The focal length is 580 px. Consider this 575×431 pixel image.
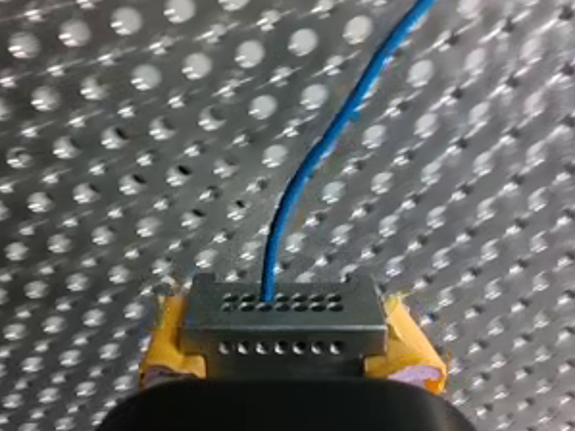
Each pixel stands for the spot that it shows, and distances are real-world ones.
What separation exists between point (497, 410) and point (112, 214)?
207 millimetres

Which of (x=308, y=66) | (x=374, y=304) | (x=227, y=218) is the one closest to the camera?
(x=374, y=304)

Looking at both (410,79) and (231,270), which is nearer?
(410,79)

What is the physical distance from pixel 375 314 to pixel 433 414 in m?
0.04

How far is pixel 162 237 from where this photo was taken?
24.7 centimetres

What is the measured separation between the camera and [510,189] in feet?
0.77

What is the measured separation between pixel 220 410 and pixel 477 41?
17.7 centimetres

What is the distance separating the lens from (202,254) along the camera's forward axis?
25.1cm

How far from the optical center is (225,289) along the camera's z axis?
125 mm

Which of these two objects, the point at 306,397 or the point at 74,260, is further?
the point at 74,260

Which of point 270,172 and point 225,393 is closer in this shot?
point 225,393

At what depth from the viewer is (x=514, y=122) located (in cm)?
22.4

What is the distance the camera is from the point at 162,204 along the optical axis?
24.2 cm

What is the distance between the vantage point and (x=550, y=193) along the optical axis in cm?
23.7

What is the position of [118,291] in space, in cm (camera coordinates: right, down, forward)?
(-7.7, 3.4, 26.0)

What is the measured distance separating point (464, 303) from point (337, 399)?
0.19m

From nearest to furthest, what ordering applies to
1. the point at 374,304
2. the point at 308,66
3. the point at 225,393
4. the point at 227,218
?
the point at 225,393, the point at 374,304, the point at 308,66, the point at 227,218

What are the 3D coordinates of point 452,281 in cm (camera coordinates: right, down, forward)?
(7.2, 2.9, 25.5)

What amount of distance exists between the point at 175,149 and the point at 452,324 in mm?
146

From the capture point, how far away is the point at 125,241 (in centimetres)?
24.8

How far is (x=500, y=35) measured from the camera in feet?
0.69

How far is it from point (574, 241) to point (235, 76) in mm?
155

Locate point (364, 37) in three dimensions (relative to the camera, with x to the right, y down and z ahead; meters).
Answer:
(0.027, -0.064, 0.211)
